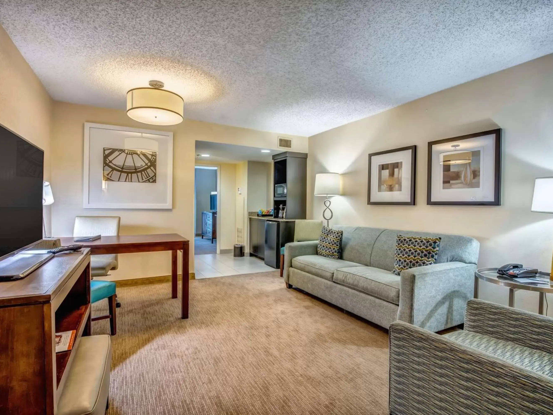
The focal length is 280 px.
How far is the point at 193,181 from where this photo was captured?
422 cm

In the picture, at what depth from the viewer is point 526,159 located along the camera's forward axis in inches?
96.8

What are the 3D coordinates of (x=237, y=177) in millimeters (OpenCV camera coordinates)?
(-930, -705, 6581)

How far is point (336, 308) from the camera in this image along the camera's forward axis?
315cm

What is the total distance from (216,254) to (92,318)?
13.3ft

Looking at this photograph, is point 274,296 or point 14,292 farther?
point 274,296

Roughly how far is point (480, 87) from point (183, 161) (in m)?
3.62

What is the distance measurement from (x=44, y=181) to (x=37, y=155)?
200cm

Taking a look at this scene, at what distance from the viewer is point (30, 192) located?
4.81ft

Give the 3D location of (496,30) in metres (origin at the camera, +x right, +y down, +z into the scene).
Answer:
(1.52, -1.23, 2.01)

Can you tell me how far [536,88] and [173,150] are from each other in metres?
4.01

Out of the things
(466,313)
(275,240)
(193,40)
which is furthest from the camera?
(275,240)

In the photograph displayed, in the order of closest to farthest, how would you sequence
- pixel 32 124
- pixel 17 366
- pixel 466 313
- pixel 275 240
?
pixel 17 366 < pixel 466 313 < pixel 32 124 < pixel 275 240

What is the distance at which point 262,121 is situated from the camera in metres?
4.24

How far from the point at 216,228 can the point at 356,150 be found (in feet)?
15.2

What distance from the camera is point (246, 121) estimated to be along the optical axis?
13.8 ft

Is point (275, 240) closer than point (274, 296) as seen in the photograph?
No

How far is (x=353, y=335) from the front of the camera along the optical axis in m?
2.48

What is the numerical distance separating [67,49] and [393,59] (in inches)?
105

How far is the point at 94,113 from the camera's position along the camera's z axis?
11.8ft

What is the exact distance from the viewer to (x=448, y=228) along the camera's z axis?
3.02 m

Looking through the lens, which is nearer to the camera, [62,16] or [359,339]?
[62,16]

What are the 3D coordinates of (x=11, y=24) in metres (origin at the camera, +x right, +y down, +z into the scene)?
(-1.83, -1.26, 1.86)
